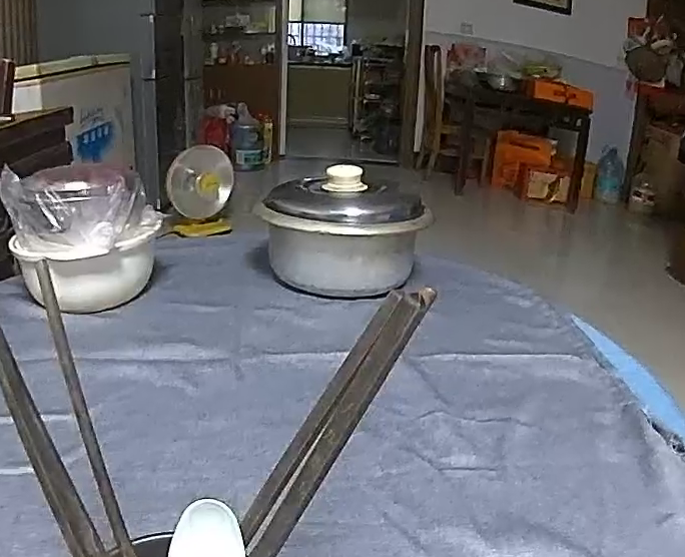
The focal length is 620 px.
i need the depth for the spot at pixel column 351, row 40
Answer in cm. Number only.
491.5

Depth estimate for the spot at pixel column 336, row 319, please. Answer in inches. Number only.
27.0

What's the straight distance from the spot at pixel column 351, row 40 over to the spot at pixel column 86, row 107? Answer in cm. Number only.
323.9

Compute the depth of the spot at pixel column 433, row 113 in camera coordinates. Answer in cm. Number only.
474.6

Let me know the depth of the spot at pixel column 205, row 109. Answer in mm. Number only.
4509

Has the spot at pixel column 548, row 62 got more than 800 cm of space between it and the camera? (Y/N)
N

